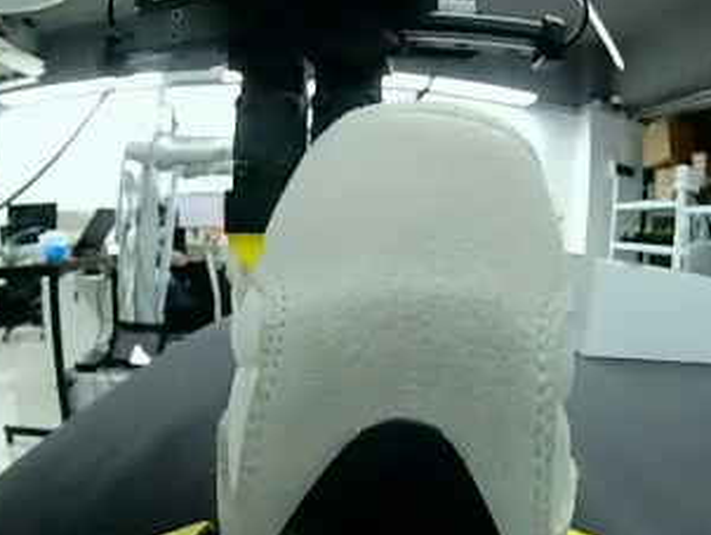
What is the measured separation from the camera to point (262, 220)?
0.483ft

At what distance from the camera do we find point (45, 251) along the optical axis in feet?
5.54

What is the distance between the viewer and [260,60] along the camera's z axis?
139 millimetres

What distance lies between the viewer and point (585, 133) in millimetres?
4769

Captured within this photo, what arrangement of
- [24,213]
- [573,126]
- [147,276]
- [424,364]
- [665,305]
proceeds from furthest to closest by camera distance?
[573,126] > [24,213] > [147,276] > [665,305] > [424,364]

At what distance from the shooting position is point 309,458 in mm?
76

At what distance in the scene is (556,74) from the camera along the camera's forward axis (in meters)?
4.79

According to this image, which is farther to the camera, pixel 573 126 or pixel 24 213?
pixel 573 126

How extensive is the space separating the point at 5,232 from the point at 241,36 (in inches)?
169.86

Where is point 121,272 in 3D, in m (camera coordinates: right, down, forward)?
(-1.073, -0.014, 2.120)

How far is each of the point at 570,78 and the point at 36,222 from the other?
5446 millimetres

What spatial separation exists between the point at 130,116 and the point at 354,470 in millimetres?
5272

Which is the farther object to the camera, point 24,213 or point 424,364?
point 24,213

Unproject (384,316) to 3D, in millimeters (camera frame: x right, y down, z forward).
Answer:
(5, 8, 77)

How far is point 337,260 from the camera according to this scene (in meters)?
0.08

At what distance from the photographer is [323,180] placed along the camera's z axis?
0.291ft

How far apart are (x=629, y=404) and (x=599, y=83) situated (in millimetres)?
5548

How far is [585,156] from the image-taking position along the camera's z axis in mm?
4754

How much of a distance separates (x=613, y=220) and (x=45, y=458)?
527.1 centimetres

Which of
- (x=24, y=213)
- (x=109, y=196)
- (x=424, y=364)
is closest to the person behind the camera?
(x=424, y=364)

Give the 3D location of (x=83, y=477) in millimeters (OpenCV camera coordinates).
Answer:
(-117, 82, 174)

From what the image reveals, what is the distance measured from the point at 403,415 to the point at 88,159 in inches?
211.61

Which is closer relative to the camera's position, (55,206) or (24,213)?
(24,213)
